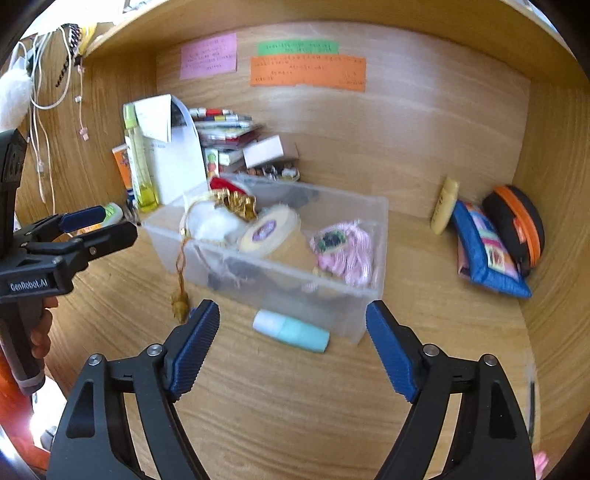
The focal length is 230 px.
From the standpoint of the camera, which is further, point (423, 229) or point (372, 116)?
point (423, 229)

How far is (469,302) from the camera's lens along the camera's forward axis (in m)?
0.23

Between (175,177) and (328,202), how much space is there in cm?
28.2

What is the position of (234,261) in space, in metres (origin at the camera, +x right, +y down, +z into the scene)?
(-0.049, 0.014, 0.191)

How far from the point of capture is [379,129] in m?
0.33

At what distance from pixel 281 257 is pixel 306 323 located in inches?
2.59

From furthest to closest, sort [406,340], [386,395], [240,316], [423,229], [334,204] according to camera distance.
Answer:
[423,229] > [334,204] > [240,316] > [386,395] > [406,340]

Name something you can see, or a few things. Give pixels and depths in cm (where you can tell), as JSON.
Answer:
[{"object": "yellow bottle", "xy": [138, 166], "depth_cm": 33.4}, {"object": "mint tube", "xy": [291, 330], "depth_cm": 19.6}, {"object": "clear plastic bin", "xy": [361, 310]}, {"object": "tape roll", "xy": [267, 230], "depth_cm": 21.9}, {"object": "gold charm", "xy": [180, 304], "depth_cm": 21.0}]

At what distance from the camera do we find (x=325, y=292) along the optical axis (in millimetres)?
169

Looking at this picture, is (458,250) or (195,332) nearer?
(195,332)

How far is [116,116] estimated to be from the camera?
314mm

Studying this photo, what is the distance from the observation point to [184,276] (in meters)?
0.26

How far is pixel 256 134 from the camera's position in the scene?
0.38m

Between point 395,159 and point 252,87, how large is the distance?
29.3 cm

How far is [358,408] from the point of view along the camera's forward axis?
147 mm

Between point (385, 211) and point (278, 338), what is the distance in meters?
0.18

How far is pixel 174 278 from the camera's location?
0.846ft

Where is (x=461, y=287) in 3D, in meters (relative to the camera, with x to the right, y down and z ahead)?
(0.237, 0.059, 0.249)
